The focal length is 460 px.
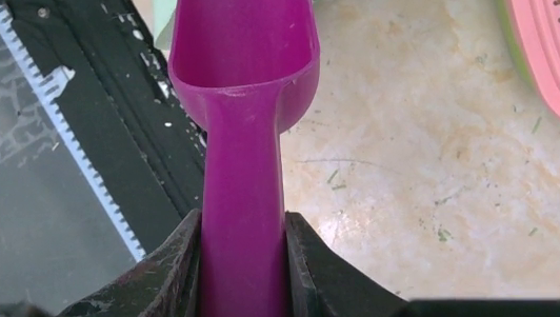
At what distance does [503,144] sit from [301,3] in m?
0.338

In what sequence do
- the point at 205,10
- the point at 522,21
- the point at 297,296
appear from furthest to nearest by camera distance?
the point at 522,21
the point at 205,10
the point at 297,296

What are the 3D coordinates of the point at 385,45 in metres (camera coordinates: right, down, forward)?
(0.103, -0.110, 0.446)

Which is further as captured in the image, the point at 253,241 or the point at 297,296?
the point at 253,241

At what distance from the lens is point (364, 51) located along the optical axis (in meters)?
0.448

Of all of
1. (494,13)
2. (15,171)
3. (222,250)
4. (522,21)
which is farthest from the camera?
(15,171)

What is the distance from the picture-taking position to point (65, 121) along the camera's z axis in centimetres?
46.3

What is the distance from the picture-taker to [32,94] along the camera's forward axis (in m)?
0.459

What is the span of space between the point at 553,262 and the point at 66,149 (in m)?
0.507

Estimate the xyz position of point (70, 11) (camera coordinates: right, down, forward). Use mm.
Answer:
(-214, -150, 452)

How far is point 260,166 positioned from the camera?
0.443 ft

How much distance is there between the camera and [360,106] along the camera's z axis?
454 mm

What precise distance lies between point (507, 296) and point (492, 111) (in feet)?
0.618

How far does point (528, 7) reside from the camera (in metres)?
0.353

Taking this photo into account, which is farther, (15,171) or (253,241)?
(15,171)

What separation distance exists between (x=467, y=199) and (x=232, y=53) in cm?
34.2

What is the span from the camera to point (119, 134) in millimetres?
460

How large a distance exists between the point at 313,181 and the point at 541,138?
22.6 cm

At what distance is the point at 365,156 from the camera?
45.9 cm

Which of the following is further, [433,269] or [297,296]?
[433,269]

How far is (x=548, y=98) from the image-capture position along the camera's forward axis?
0.362 m

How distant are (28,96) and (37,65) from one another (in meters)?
0.033

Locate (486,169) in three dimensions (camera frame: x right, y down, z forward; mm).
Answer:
(203, 10, 455)
